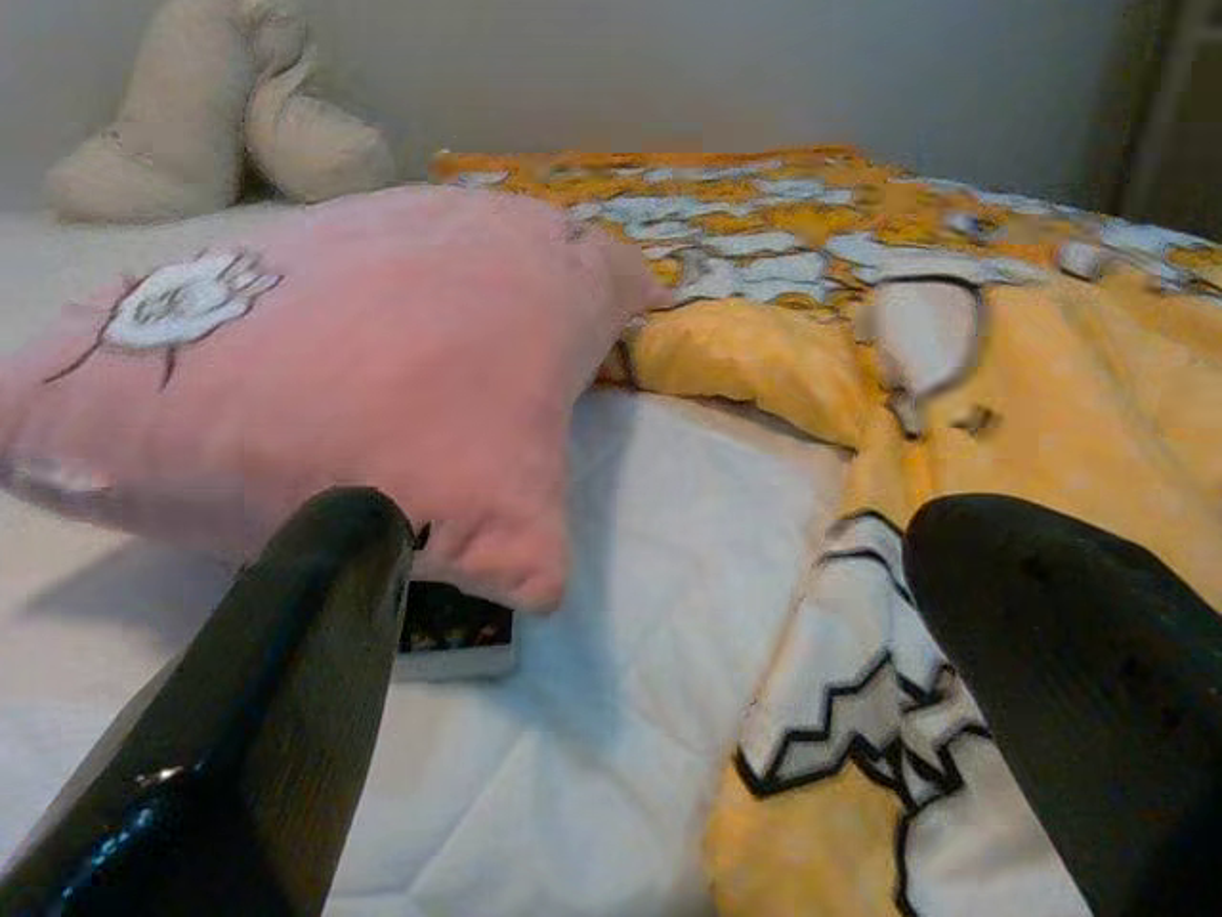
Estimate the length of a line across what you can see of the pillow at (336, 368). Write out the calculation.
Actual size ≈ 22.7 cm
Edge pixels: (59, 319), (570, 411)
Size in the image = sqrt((570 - 59)^2 + (411 - 319)^2) = 519 px
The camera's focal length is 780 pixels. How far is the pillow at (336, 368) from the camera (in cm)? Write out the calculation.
Depth = focal length * actual size / size in the image = 780 * 22.7 / 519 = 34.1 cm
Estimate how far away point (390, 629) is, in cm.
9.3
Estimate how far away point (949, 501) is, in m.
0.097
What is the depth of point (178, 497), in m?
0.299
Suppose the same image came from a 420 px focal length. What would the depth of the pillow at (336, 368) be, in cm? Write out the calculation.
Depth = focal length * actual size / size in the image = 420 * 22.7 / 519 = 18.4 cm
